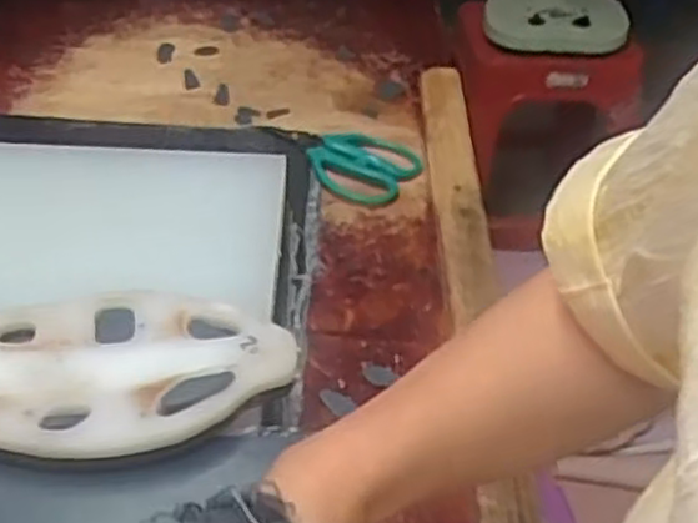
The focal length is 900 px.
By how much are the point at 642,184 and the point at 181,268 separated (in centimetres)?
48.0

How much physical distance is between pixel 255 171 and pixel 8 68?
32.7 cm

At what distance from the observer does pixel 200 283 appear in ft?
2.468

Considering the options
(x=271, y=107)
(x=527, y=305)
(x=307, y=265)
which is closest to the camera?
(x=527, y=305)

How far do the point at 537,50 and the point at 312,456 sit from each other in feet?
4.557

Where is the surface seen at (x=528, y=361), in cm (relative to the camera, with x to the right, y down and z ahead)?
(7.0, 4.0, 37.8)

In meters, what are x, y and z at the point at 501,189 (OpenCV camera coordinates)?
(0.331, -0.163, 2.098)

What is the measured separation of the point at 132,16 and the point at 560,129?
1.285 metres

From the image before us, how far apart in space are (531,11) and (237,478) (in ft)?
4.511

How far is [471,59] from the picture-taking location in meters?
1.648

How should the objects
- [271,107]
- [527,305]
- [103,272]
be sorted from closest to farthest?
[527,305] < [103,272] < [271,107]

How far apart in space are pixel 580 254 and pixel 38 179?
0.480 metres

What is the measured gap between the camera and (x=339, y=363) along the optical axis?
23.54 inches

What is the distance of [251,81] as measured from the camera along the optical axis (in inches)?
34.13

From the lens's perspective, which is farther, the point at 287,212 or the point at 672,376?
the point at 287,212

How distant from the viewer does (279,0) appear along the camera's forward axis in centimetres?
103.3

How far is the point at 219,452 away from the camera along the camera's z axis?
18.69 inches

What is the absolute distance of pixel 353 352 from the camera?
610 millimetres

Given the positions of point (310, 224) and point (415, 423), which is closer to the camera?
point (415, 423)

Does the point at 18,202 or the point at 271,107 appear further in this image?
the point at 271,107

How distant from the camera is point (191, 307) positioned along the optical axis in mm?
523

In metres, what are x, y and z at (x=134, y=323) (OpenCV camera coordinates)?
(-0.126, 0.037, 0.515)

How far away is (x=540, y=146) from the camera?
2054 mm
